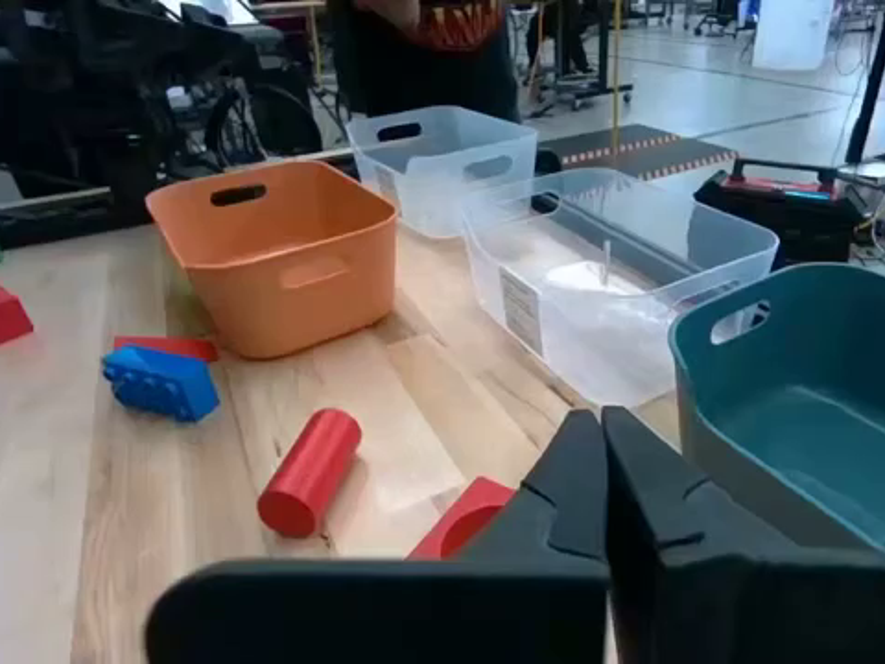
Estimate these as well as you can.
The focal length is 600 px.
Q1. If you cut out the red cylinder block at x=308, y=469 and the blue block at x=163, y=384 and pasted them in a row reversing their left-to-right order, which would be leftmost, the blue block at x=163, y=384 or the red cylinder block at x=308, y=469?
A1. the red cylinder block

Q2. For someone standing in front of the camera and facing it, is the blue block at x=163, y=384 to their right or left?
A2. right

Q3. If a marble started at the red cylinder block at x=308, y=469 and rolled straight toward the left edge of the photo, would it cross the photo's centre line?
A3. no

